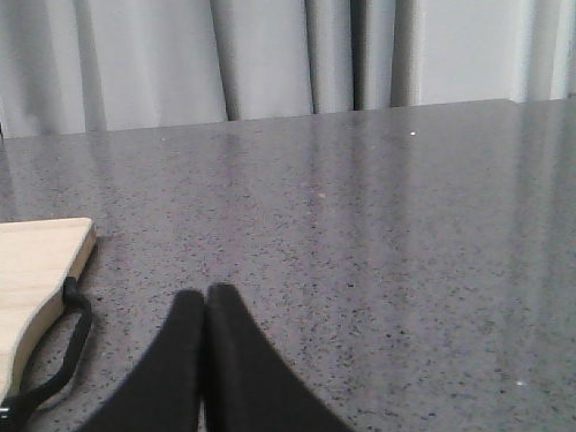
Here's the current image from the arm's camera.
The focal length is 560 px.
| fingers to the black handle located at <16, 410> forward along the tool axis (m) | 0.089 |
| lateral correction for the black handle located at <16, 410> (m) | 0.080 to the left |
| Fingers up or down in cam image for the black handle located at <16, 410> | down |
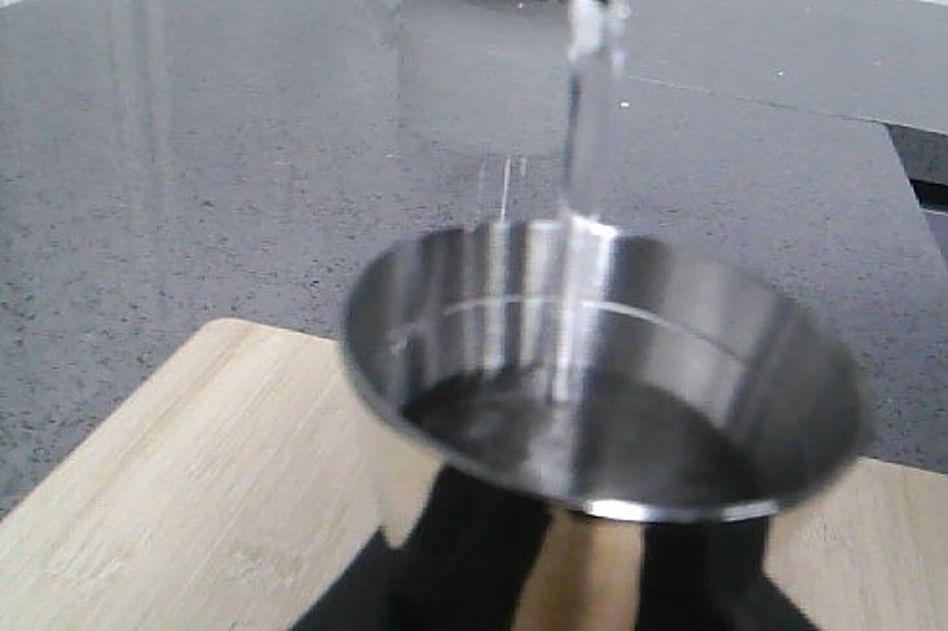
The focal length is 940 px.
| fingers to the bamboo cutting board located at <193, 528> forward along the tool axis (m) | 0.112 |
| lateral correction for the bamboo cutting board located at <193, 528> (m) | 0.090 to the left |
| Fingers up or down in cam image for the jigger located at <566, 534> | up |
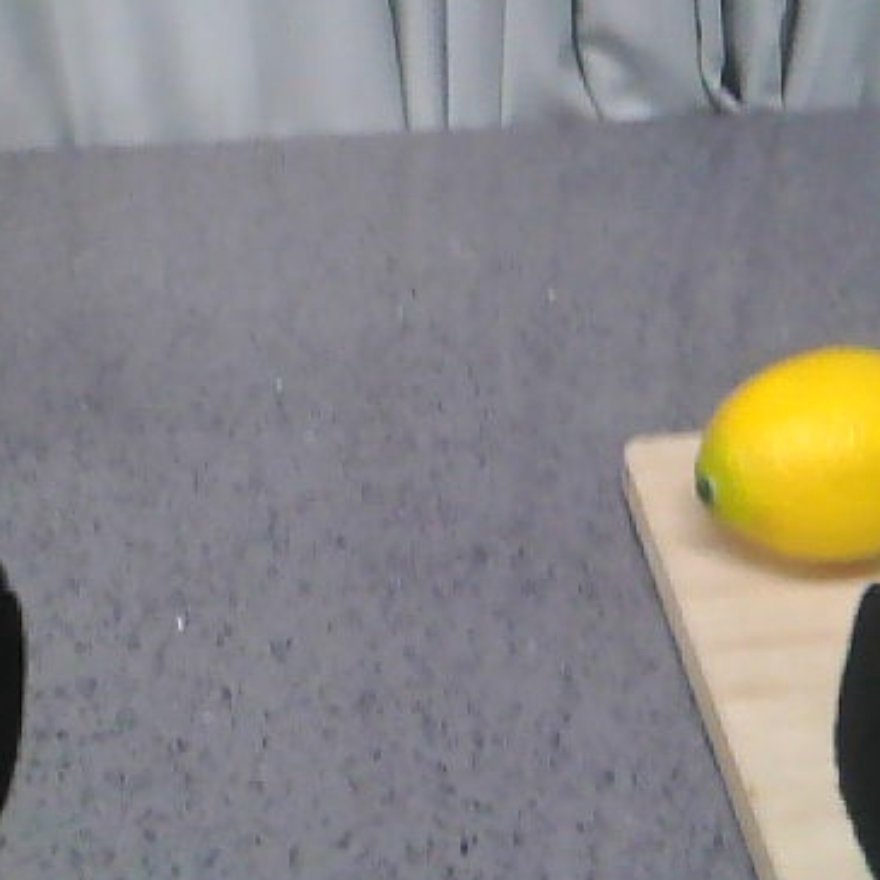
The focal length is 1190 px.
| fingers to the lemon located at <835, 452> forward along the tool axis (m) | 0.215 |
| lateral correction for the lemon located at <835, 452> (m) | 0.119 to the right |
